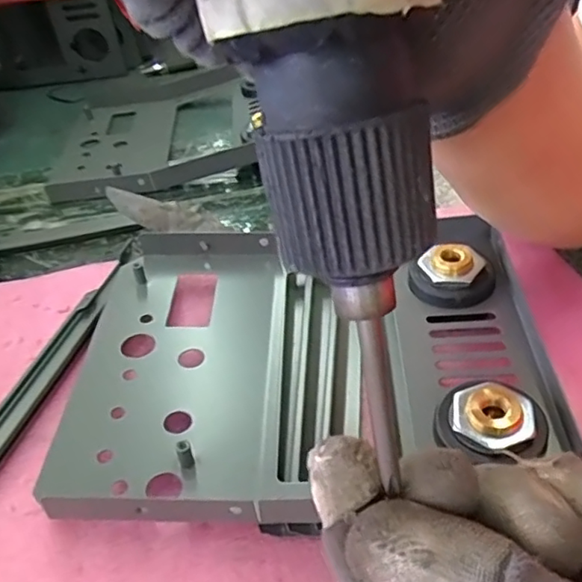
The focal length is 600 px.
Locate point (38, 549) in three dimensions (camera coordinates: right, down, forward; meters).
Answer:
(-0.091, 0.094, 0.215)

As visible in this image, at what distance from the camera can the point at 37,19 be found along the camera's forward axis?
56.4 cm

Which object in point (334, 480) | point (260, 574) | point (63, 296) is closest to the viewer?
point (334, 480)

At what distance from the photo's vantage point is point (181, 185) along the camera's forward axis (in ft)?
1.35

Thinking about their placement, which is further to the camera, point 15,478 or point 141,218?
point 141,218

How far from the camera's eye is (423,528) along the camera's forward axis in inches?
5.18

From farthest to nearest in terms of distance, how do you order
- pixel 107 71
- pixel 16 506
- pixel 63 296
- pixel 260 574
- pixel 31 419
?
pixel 107 71, pixel 63 296, pixel 31 419, pixel 16 506, pixel 260 574

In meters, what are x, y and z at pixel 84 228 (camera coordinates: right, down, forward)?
(-0.130, -0.039, 0.377)

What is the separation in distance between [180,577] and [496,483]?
11.5 centimetres

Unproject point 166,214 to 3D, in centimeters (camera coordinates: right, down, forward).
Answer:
(-7.1, -4.4, 34.5)

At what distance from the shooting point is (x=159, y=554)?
209mm

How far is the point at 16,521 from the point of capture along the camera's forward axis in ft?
0.73

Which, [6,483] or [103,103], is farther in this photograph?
[103,103]

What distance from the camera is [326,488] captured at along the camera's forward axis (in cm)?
14.2

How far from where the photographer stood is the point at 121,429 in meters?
0.23

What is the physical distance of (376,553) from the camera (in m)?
0.13

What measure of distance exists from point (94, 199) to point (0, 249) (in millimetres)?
72

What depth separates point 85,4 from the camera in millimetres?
552

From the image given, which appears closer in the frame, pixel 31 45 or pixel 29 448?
pixel 29 448

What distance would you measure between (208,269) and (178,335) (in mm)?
57

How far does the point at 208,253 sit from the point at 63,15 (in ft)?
1.24

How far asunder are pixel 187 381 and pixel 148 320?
0.04m
